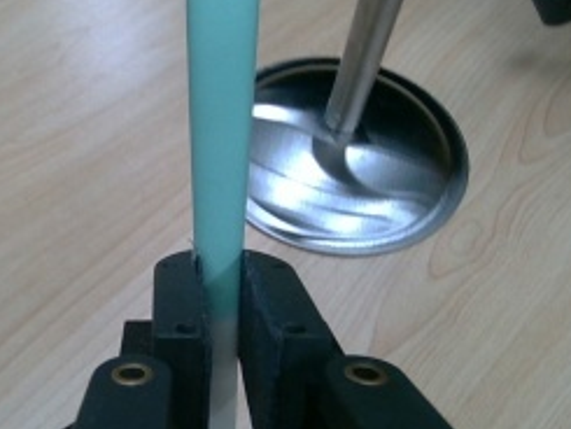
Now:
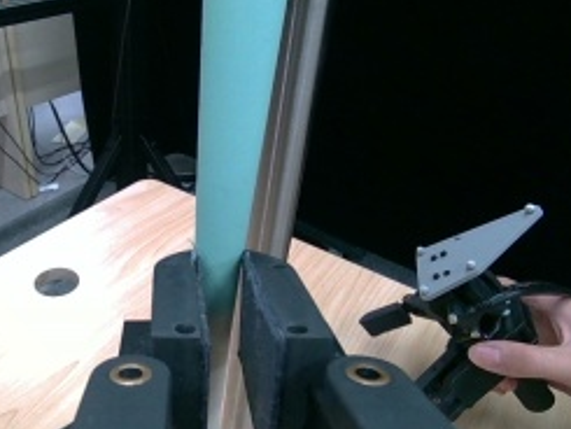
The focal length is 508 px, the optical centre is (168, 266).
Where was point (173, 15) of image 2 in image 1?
out of view
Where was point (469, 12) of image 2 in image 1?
out of view
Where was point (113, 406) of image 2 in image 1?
on the gripper
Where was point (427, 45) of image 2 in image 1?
out of view
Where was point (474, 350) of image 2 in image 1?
out of view
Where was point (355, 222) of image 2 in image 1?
out of view
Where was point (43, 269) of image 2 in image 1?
out of view
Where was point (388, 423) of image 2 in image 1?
on the gripper
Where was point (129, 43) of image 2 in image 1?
out of view
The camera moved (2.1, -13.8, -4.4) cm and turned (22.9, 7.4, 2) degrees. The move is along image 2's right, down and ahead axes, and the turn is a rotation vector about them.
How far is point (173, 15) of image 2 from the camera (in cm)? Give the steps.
Match in image 1: out of view, so can't triangulate
Depth by eye ≈ 137.6 cm
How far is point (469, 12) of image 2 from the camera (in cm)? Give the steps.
Match in image 1: out of view, so can't triangulate
Depth by eye ≈ 81.6 cm
